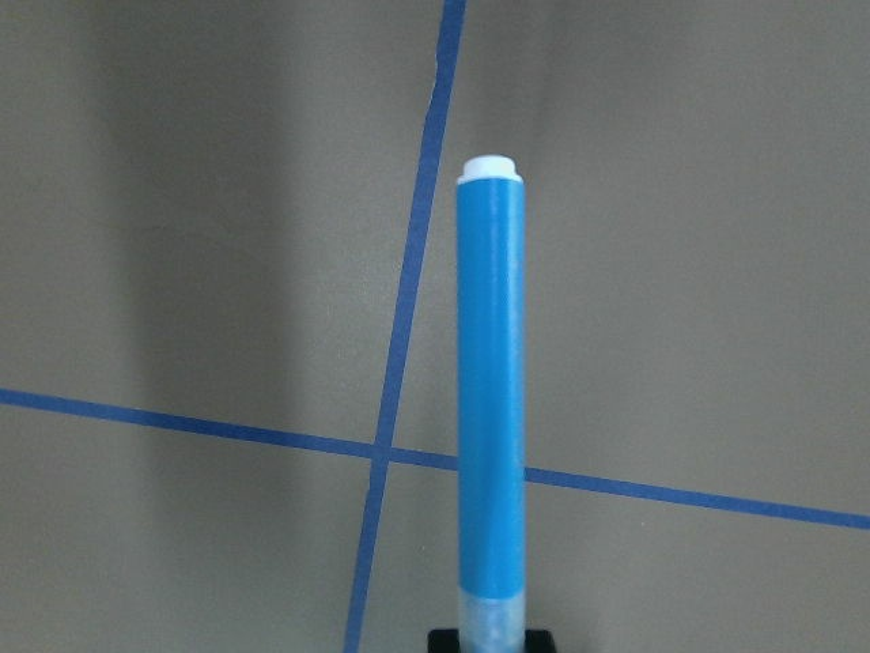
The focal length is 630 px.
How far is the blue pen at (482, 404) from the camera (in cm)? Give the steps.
Actual size ≈ 1.3 cm
Edge pixels: (458, 404), (522, 404)
Size in the image = 522 − 458 = 64 px
Depth = focal length × actual size / size in the image = 630 × 1.3 / 64 = 12.8 cm
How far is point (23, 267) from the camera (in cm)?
32.9
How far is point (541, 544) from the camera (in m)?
0.394
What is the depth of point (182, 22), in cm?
28.4
